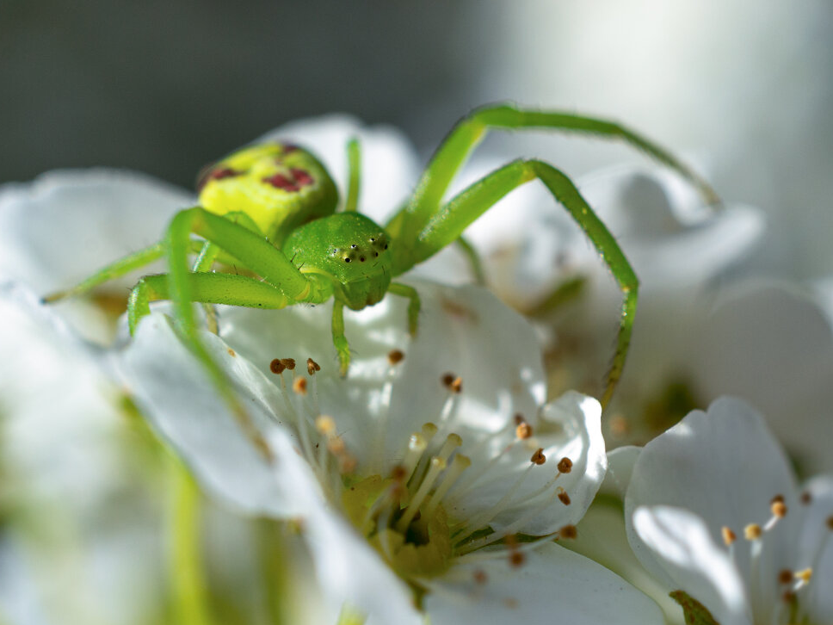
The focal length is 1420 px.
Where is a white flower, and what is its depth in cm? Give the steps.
Location: (408, 466)
Edge pixels: (148, 321), (660, 619)
Apparent span = √((660 − 148)² + (619 − 321)²) = 592 px
Real span ≈ 1.4 cm
Depth = focal length × real span ÷ apparent span = 1420 × 1.4 ÷ 592 = 3.4 cm
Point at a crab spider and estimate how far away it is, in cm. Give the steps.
Location: (349, 245)
Edge pixels: (50, 297), (706, 183)
Apparent span = √((706 − 50)² + (297 − 183)²) = 666 px
Real span ≈ 1.8 cm
Depth = focal length × real span ÷ apparent span = 1420 × 1.8 ÷ 666 = 3.8 cm
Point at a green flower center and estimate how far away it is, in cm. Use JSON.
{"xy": [391, 528], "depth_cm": 3.5}
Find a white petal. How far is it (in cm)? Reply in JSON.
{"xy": [544, 603], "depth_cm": 3.1}
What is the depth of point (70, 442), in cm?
4.5
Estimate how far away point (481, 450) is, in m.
0.036
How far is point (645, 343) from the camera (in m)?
0.042
